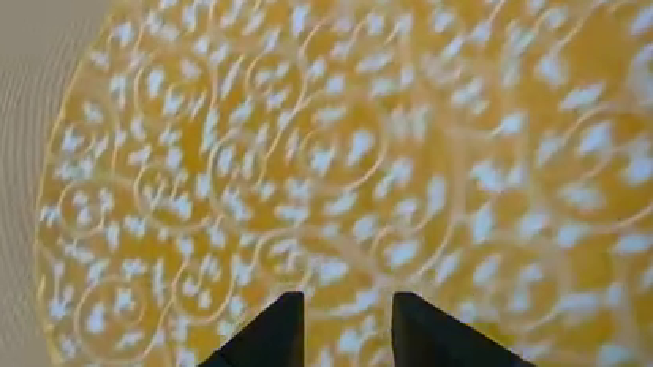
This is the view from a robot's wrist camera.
(1) Along the approach vector, what's the offset from the TCP to the patterned yellow plate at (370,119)?
Solution: 7.3 cm.
(2) How far apart sideways are the gripper tips and the patterned yellow plate, and in what direction?
Solution: Something like 1.3 cm to the right.
(3) Vertically, in the tool's frame, how far is it from the tool tip's line to the patterned yellow plate?
Solution: Estimate: 3.3 cm up.
